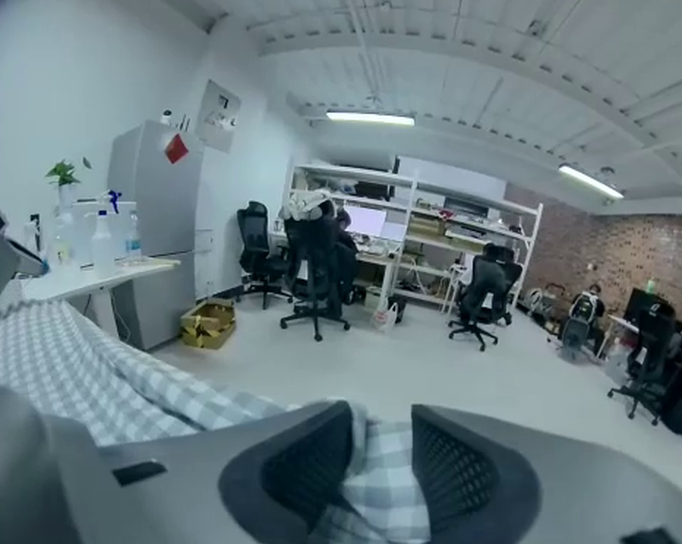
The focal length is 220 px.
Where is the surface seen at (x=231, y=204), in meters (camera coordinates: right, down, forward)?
(-1.193, -0.746, 2.323)

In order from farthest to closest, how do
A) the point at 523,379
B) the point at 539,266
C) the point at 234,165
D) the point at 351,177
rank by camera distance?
1. the point at 539,266
2. the point at 351,177
3. the point at 234,165
4. the point at 523,379

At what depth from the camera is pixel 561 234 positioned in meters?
3.430

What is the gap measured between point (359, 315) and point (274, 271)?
1.083 metres

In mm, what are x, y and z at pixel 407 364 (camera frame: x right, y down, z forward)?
(539, 771, 1647)

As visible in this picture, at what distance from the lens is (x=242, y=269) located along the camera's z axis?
2692 mm

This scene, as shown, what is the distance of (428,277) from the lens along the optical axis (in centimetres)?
342.1

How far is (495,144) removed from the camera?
255.9 centimetres

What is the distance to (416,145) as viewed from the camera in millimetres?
3280

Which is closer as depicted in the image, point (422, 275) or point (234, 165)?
point (234, 165)

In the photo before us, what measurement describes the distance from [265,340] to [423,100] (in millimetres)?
3370

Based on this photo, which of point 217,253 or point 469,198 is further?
point 469,198

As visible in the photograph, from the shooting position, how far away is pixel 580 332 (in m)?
1.706

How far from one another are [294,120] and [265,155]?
937mm

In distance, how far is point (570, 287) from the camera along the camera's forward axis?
2.912m

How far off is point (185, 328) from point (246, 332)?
0.517 metres

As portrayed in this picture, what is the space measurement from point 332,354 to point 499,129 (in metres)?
3.622

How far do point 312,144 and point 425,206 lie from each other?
8.090 feet

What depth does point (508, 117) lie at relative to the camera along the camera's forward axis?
2.036 m

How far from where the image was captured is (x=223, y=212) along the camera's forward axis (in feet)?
7.320

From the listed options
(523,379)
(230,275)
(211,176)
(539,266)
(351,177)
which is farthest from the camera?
(539,266)

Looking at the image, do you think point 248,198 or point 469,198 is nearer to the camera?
point 248,198

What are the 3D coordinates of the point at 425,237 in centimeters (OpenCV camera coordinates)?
(118.2, -51.2, 296.7)
